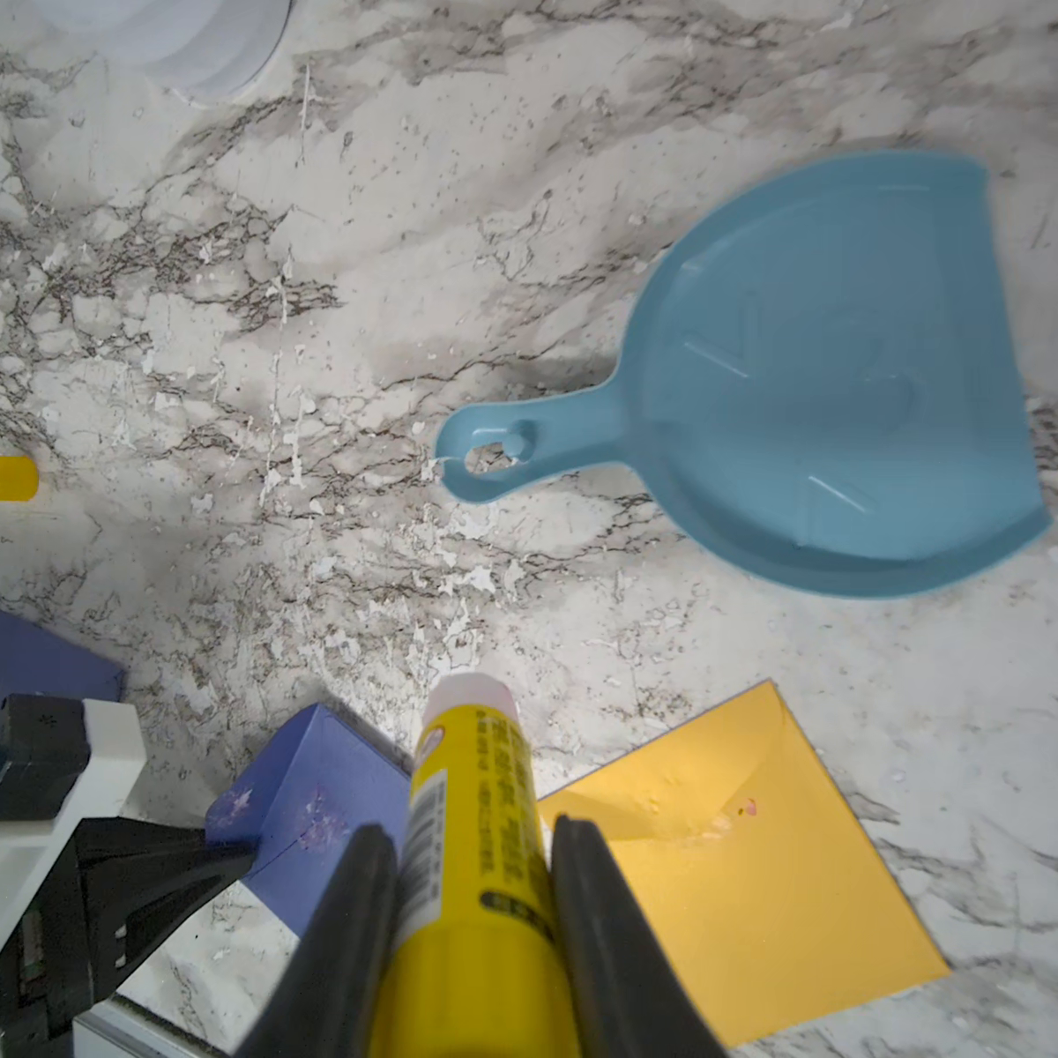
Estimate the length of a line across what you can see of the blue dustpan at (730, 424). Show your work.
Actual size ~ 12.5 cm
Edge pixels: (694, 228), (759, 575)
Size in the image = sqrt((759 - 694)**2 + (575 - 228)**2) = 353 px
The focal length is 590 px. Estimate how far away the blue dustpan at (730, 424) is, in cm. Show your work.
Distance = focal length * actual size / size in the image = 590 * 12.5 / 353 = 20.9 cm
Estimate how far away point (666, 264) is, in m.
0.224
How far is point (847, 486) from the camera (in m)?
0.220
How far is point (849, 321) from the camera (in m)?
0.220
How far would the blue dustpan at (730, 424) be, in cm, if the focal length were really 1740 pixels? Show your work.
Distance = focal length * actual size / size in the image = 1740 * 12.5 / 353 = 61.6 cm
